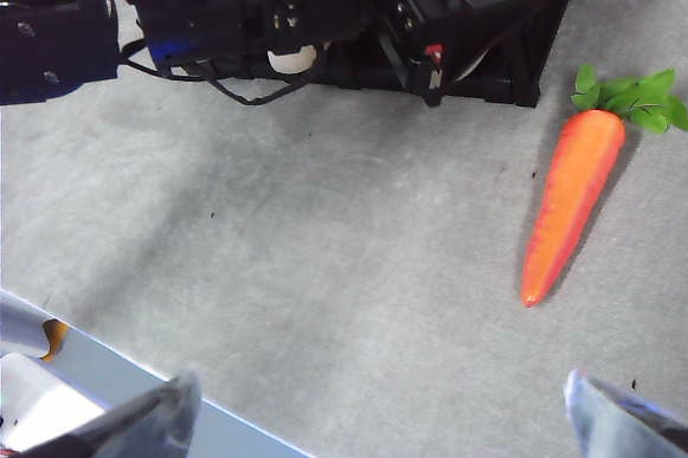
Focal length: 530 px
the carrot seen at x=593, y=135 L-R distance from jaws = 0.136 metres right
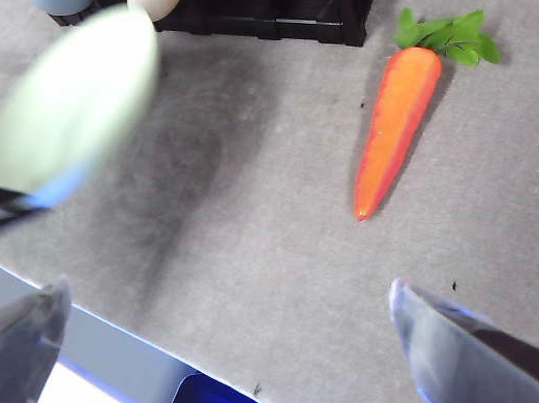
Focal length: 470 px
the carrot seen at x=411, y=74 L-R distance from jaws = 0.133 metres right
